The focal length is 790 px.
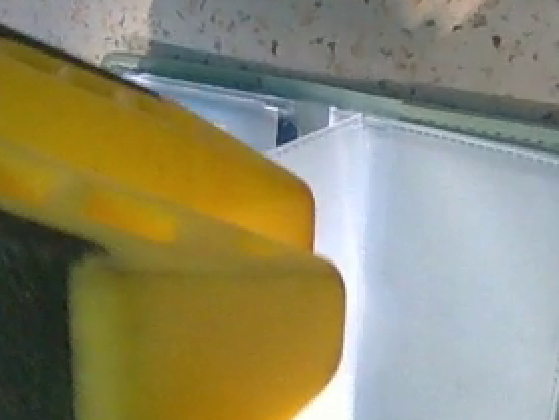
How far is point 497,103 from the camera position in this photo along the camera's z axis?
0.519 ft

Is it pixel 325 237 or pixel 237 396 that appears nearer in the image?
pixel 237 396

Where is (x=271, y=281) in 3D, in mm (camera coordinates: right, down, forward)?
(-1, 8, 84)

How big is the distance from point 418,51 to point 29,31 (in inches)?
5.95

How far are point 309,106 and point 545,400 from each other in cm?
8.2

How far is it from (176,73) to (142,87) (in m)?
0.084

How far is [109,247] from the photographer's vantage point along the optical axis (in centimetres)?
7.3

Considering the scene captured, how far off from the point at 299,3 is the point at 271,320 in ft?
0.390

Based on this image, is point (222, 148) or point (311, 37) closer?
point (222, 148)

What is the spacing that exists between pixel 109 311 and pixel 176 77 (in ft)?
0.503

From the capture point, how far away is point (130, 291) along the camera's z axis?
70 mm

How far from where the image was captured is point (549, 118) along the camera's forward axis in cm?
15.1

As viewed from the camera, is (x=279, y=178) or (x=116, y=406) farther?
(x=279, y=178)

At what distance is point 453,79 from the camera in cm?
16.4

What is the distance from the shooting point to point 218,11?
206 mm

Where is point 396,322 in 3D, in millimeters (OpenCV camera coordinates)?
(26, 25, 175)

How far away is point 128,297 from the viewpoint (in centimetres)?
7.0

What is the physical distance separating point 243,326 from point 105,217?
0.062 ft

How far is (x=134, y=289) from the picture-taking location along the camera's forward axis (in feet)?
0.230

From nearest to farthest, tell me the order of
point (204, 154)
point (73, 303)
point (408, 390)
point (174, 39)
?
point (73, 303) → point (204, 154) → point (408, 390) → point (174, 39)

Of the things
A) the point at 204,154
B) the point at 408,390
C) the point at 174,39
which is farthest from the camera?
the point at 174,39

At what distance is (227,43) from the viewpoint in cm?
20.6

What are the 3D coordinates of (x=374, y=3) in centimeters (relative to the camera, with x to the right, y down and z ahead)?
(2.1, -4.5, 17.3)
